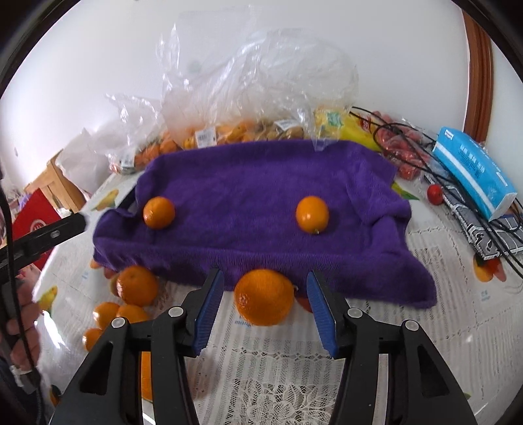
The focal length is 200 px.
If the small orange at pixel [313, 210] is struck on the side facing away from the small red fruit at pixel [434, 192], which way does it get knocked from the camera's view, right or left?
right
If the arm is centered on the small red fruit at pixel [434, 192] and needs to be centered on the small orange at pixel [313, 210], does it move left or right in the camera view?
left
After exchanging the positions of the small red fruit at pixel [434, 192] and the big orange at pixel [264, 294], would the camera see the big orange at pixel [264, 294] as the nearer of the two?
no
